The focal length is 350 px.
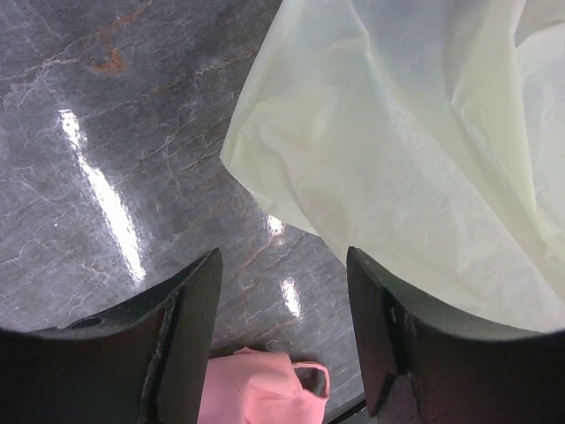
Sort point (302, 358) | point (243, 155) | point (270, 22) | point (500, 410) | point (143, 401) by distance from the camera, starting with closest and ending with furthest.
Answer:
1. point (500, 410)
2. point (143, 401)
3. point (270, 22)
4. point (243, 155)
5. point (302, 358)

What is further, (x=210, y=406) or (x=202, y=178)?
(x=210, y=406)

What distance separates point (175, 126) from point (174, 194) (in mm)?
48

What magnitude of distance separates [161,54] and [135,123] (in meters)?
0.04

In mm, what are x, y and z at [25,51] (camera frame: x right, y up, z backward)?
(-141, 87, -184)

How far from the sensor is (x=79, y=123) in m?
0.21

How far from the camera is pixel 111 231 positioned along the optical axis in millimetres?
239

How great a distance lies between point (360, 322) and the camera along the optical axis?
0.12 meters

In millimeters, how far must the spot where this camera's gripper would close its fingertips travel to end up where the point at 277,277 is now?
174

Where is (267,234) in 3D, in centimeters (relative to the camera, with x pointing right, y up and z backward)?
(-1.7, -1.8, -29.6)

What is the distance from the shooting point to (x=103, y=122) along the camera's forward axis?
21.2cm

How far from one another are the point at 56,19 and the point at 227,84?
9.9 centimetres

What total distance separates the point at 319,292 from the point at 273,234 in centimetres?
9.2

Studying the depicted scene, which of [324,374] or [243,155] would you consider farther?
[324,374]

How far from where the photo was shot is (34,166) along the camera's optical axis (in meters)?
0.20

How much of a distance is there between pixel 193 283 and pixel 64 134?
0.532 feet

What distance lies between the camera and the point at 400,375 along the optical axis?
0.262ft

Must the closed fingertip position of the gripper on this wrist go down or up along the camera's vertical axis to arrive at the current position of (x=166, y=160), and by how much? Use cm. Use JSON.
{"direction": "up", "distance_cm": 5.5}

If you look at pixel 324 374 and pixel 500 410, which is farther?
pixel 324 374

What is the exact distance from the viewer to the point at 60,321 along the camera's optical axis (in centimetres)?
24.8

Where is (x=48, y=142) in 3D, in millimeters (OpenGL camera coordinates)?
(-142, 42, -204)

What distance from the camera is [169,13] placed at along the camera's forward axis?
205 mm

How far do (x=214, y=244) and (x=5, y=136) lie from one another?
0.15 m

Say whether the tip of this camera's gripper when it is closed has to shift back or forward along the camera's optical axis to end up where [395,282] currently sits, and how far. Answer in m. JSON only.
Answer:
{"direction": "back", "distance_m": 0.046}

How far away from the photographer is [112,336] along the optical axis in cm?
6.0

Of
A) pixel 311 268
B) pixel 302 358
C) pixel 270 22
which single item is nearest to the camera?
pixel 270 22

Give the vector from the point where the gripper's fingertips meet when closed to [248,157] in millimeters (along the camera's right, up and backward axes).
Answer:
(-28, 61, -113)
